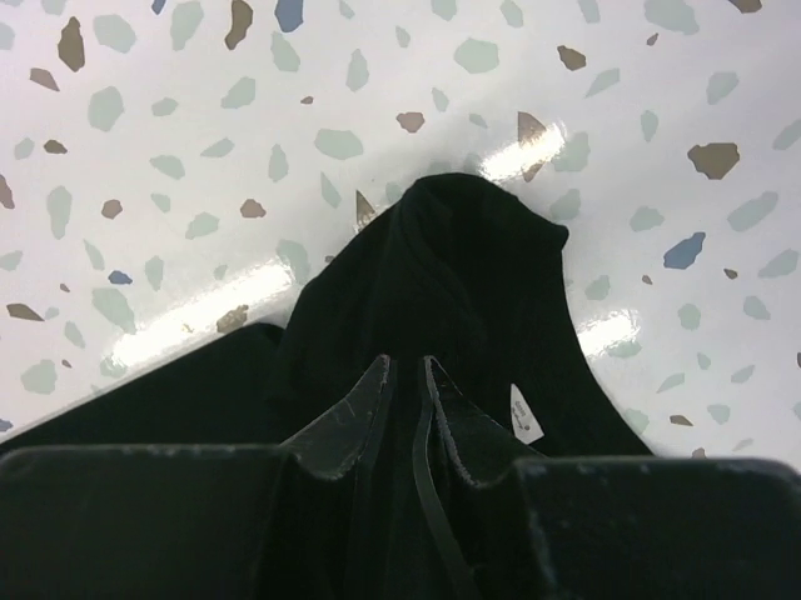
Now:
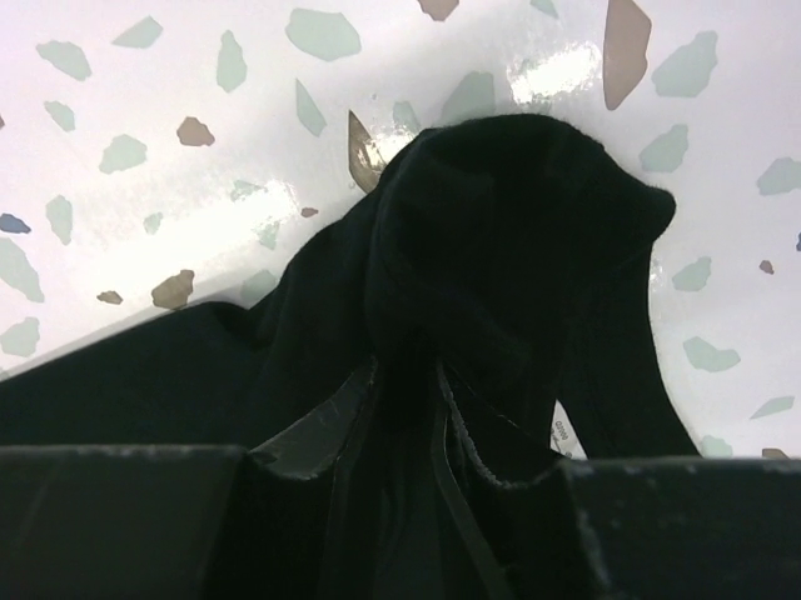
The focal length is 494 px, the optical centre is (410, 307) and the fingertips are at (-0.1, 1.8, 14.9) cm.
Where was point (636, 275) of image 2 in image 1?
[555, 289]
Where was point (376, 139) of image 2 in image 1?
[375, 207]
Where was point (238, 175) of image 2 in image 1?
[281, 236]
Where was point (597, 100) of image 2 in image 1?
[518, 176]
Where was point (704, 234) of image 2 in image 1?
[600, 259]
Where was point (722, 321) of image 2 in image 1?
[624, 320]
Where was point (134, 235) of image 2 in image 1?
[206, 281]
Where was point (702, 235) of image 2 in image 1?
[599, 260]
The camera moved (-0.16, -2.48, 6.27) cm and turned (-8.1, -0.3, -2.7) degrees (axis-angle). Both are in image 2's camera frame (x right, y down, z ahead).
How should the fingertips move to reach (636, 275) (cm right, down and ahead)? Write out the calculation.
Match in image 1: (555, 289)
Lens distortion: small
With the camera's turn undone = (555, 289) rotated by (8.1, 0.3, 2.7) degrees = (562, 225)
Shift in x = 562 - 636 = -74 px
Pixels from centre = 562 - 410 = 152 px
Depth = (focal length × move right - pixels from centre × move ahead) / shift = (494 × (-0.16) - 152 × 6.27) / (-74) = (-79.04 - 953.04) / (-74) = -1032.08 / (-74) = 13.9 cm
Right of the camera = (x - centre x) × depth / focal length = (636 - 410) × 13.9 / 494 = 6.4 cm
Down from the camera = (y - centre y) × depth / focal length = (275 - 307) × 13.9 / 494 = -0.9 cm
From the fingertips = (right, down, depth) - fingertips = (6.4, -0.9, 13.9) - (-0.1, 1.8, 14.9) = (6.5, -2.7, -1.0) cm
Between the fingers? no
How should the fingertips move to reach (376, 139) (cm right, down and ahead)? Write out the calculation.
Match in image 1: (375, 207)
Lens distortion: small
With the camera's turn undone = (375, 207) rotated by (8.1, 0.3, 2.7) degrees = (383, 130)
Shift in y = 130 - 139 = -9 px, too small to triangulate
Depth ≈ 14.1 cm
Right of the camera = (x - centre x) × depth / focal length = (376 - 410) × 14.1 / 494 = -1.0 cm
Down from the camera = (y - centre y) × depth / focal length = (139 - 307) × 14.1 / 494 = -4.8 cm
From the fingertips = (right, down, depth) - fingertips = (-1.0, -4.8, 14.1) - (-0.1, 1.8, 14.9) = (-0.9, -6.6, -0.8) cm
Between the fingers? no
